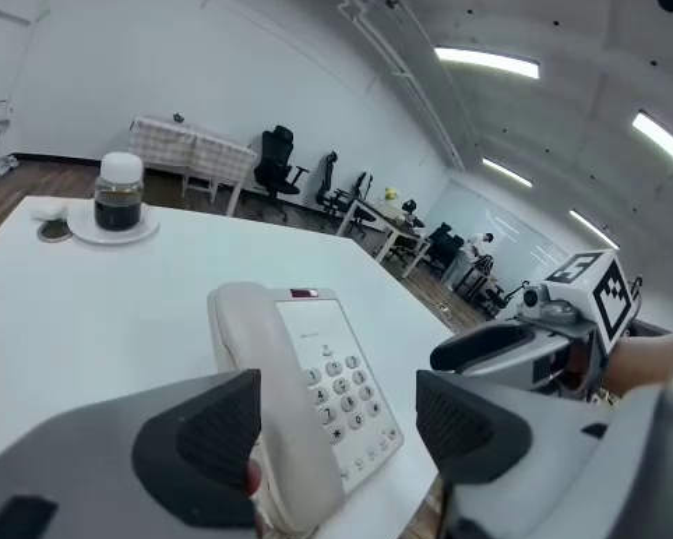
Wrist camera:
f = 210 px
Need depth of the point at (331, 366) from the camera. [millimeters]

203 mm

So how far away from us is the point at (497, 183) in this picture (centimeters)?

426 cm

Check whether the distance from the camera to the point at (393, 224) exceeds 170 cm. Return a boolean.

True

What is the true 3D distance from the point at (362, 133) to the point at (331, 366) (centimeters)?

402 cm

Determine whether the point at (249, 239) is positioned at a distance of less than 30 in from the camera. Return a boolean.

True

